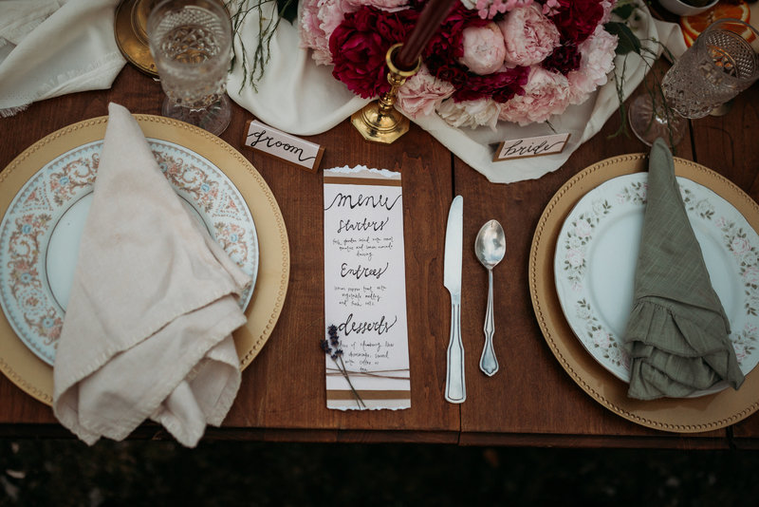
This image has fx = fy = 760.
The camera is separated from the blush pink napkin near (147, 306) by sixty-nine centimetres.
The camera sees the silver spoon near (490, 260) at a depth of eighty-four centimetres.
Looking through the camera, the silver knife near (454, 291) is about eighty-three centimetres away.
